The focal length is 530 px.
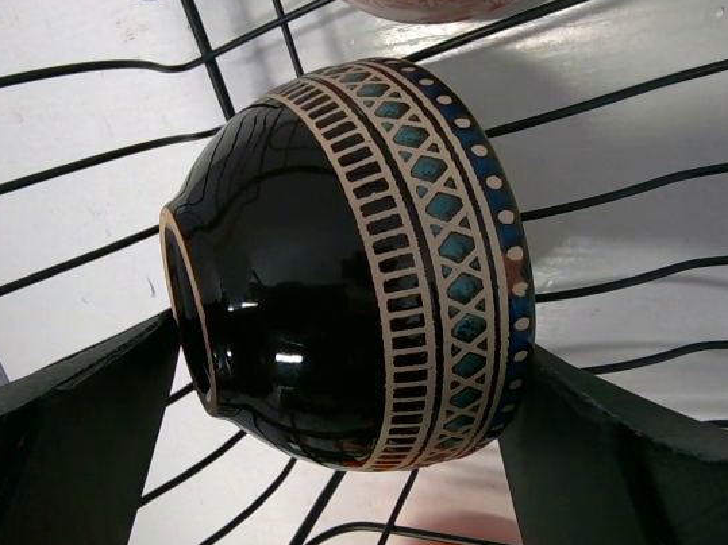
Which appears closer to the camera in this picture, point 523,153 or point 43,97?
point 523,153

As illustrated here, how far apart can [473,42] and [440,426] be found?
0.13 metres

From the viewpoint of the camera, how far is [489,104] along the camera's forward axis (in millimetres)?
178

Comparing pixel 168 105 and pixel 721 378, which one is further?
pixel 168 105

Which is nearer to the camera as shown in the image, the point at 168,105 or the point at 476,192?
the point at 476,192

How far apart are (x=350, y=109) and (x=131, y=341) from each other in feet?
0.24

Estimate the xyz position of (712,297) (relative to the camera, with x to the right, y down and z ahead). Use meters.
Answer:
(0.112, 0.008, 0.171)

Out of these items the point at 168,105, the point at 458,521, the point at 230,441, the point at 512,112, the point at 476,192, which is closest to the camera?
the point at 476,192

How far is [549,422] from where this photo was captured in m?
0.10

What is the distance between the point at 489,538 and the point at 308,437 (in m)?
0.19

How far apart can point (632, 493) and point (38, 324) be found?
16.15 inches

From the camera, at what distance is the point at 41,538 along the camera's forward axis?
0.08 metres

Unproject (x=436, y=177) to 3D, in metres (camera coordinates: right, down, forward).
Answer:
(0.014, -0.018, 0.100)

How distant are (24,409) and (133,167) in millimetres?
211

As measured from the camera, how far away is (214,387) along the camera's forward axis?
11.7 centimetres

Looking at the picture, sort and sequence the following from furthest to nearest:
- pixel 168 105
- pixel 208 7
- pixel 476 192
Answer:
pixel 168 105, pixel 208 7, pixel 476 192

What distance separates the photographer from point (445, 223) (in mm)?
99

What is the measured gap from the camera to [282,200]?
0.10 metres

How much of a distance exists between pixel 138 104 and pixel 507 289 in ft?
0.71

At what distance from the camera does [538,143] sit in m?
0.18

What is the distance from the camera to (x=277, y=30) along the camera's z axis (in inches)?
7.92

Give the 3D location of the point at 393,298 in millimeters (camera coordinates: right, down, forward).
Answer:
(5, 5, 98)

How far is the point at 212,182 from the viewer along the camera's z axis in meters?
0.11
